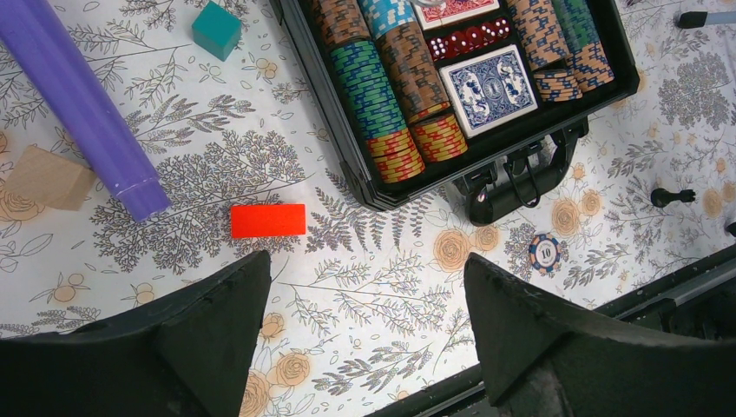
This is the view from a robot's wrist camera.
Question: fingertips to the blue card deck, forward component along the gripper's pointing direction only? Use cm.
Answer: It's 22.9 centimetres.

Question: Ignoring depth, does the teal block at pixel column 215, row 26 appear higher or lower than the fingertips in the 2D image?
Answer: The teal block at pixel column 215, row 26 is higher in the 2D image.

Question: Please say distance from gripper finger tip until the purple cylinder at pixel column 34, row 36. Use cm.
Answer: 24.4 centimetres, roughly.

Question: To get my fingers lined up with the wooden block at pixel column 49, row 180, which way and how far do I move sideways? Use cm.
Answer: Estimate: 19.0 centimetres to the left.

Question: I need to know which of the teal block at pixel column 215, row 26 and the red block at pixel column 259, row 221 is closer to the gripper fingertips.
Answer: It's the red block.

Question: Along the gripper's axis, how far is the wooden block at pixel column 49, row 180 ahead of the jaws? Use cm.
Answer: It's 7.6 centimetres.

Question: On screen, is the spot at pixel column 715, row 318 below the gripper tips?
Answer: Yes.

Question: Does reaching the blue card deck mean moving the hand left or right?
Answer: I'm going with right.

